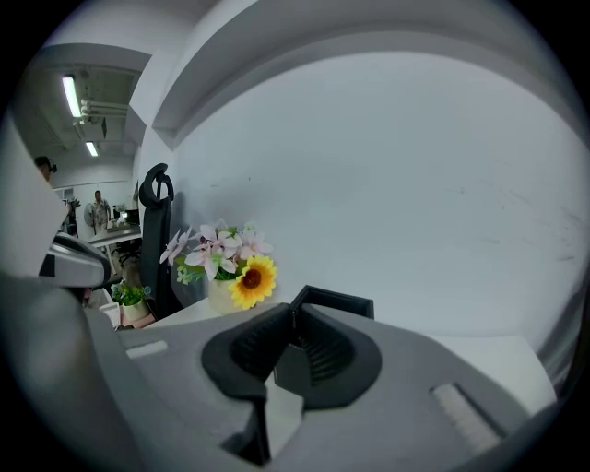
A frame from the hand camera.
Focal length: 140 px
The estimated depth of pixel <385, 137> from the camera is 17.6 centimeters.
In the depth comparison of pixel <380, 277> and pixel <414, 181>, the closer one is pixel <414, 181>.
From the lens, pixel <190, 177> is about 49.2 centimeters away.
